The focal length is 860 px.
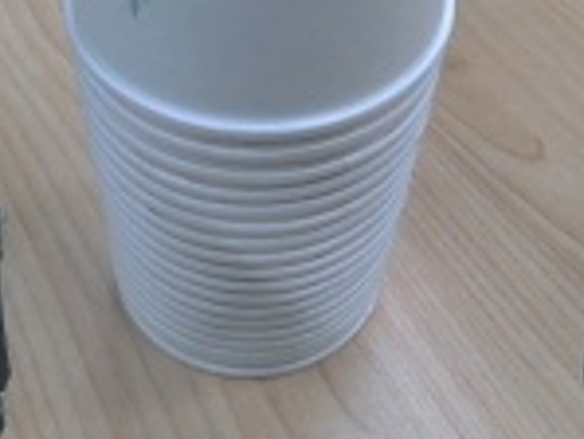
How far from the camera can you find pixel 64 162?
0.25 metres

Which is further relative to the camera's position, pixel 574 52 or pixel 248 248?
pixel 574 52

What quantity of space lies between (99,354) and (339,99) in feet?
0.36

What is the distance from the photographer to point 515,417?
0.21 metres

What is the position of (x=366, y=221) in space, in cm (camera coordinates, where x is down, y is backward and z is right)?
(0.0, -17.8, 1.5)

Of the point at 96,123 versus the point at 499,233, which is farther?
the point at 499,233

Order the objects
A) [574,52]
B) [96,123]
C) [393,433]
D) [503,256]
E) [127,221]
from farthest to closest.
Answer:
[574,52], [503,256], [393,433], [127,221], [96,123]

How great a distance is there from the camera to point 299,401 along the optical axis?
0.703ft

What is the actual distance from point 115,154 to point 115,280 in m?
0.07

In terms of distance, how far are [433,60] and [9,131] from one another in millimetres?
154

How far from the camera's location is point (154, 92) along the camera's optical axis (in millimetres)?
140

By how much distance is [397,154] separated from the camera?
0.17 m

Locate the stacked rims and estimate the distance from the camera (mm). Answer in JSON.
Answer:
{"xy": [264, 217], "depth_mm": 162}

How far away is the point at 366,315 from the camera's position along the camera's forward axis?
22.2 cm

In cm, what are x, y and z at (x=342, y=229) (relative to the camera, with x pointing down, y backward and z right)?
(0.2, -17.3, 1.0)

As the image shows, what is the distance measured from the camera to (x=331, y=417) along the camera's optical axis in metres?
0.21

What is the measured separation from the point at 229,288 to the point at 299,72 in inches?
2.47

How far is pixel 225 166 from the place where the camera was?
0.15 meters
